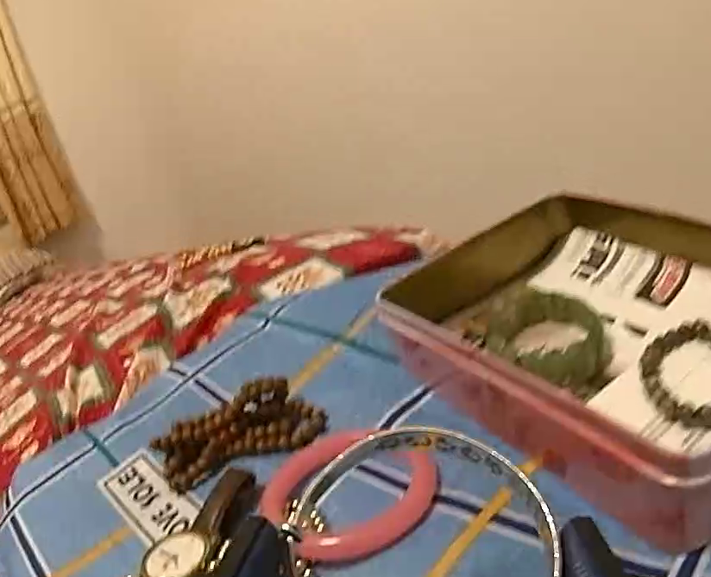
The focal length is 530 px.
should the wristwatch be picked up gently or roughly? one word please gently
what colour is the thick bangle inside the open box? green
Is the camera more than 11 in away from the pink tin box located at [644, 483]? No.
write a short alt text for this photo bracelets, a watch and a string of beads lie on a patterned cloth beside an open tin.
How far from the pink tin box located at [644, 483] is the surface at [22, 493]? About 13.2 in.
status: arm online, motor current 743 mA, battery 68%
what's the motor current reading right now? the motor current is 743 mA.
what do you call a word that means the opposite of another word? an antonym
